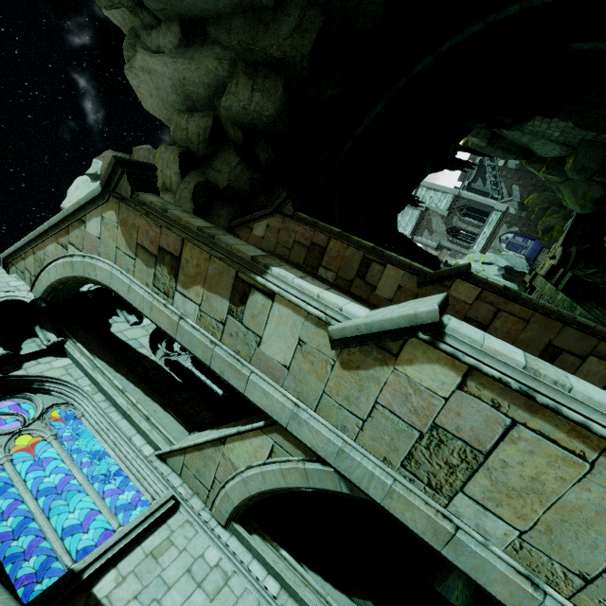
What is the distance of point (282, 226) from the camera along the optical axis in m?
11.1

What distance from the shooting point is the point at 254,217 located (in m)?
11.5

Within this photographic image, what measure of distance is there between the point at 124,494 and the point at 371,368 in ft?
32.4

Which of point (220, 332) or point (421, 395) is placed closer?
point (421, 395)

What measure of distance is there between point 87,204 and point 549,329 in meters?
11.3

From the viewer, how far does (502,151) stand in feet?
82.6

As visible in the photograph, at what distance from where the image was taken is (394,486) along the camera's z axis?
3.98m

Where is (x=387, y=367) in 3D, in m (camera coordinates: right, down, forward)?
(1.06, 0.81, 3.80)

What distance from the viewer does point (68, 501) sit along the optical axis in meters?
11.0

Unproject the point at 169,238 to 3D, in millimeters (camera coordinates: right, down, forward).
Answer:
(-2435, -1179, 5508)

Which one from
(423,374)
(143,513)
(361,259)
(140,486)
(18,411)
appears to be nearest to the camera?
(423,374)

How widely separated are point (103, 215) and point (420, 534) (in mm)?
7976

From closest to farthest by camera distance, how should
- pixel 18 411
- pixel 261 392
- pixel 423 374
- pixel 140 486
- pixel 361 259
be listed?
pixel 423 374, pixel 261 392, pixel 140 486, pixel 361 259, pixel 18 411

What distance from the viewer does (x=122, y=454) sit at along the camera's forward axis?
23.9 feet

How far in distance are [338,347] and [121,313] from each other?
32.2 feet

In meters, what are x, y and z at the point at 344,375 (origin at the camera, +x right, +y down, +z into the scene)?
(0.56, 0.99, 4.14)

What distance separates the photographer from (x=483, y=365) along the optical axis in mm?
3193

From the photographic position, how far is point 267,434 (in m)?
5.18

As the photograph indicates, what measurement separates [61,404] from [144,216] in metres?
5.91

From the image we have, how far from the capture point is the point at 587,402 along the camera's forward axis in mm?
2926

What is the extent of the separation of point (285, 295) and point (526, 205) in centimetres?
4609

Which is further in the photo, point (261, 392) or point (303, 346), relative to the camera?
point (261, 392)
